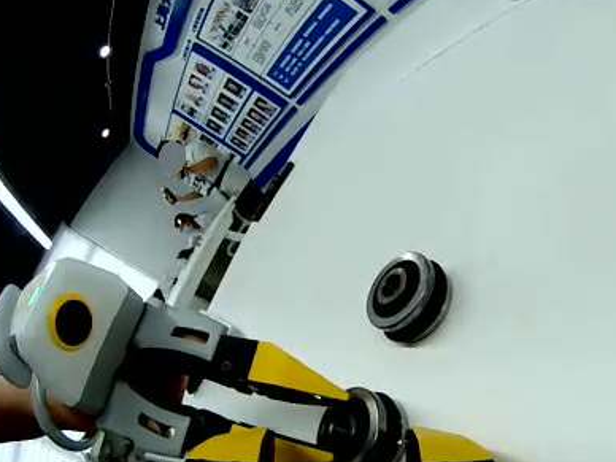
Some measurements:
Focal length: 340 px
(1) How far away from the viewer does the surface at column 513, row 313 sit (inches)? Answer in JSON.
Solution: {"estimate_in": 4.3}
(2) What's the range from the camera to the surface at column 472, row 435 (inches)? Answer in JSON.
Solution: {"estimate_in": 3.6}
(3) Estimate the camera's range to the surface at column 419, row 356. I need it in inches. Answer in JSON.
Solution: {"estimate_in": 5.5}
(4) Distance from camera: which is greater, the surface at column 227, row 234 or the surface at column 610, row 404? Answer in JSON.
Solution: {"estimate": "surface at column 227, row 234"}
